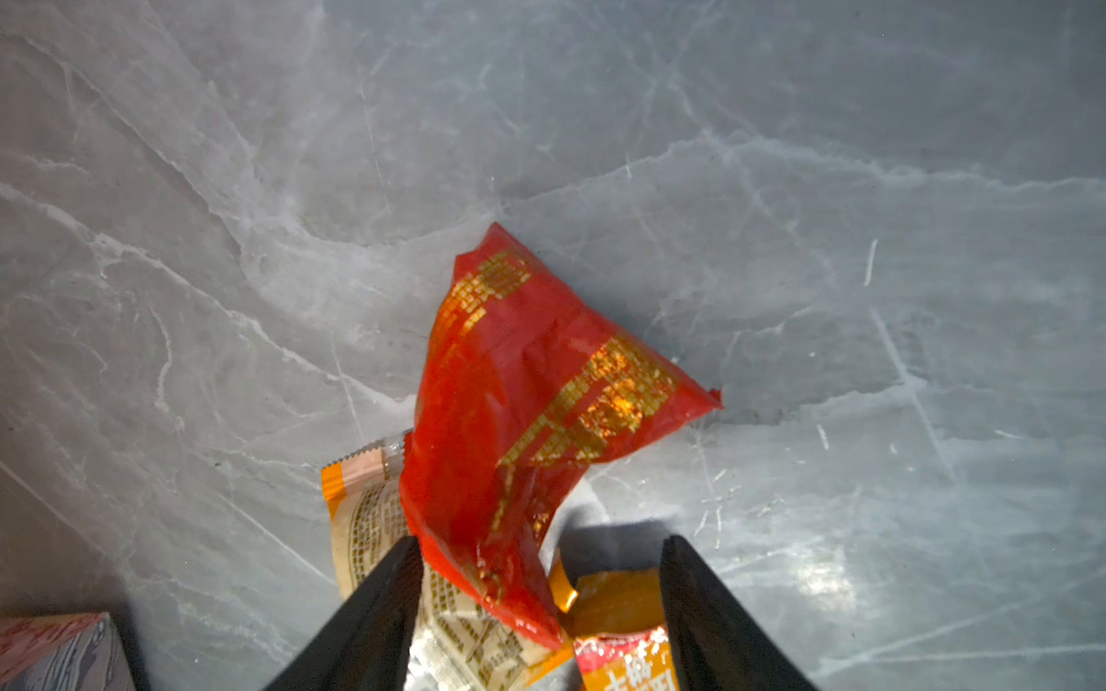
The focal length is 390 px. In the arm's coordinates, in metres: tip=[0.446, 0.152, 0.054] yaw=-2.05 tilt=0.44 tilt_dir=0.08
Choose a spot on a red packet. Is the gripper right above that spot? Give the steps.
Red packet: pixel (547, 394)
Where the gripper would land: (535, 556)
Offset right in the image ≈ 0.003 m
Offset up in the image ≈ 0.036 m
Image right, in the arm's axes = (cos(yaw), sin(yaw)) = (cos(-2.05), sin(-2.05)) = (-0.461, -0.887)
Image up, in the arm's axes = (-sin(yaw), cos(yaw)) = (0.887, -0.461)
Move = offset right · image right + offset up · image up = 0.003 · (-0.461, -0.887) + 0.036 · (0.887, -0.461) = (0.031, -0.019) m
Target = tip + move = (0.446, 0.152) + (0.031, -0.019) = (0.477, 0.133) m
Length of the move = √(0.031² + (-0.019)²) = 0.036 m
Lined up (within 0.02 m)? 0.036 ≥ 0.02, so no
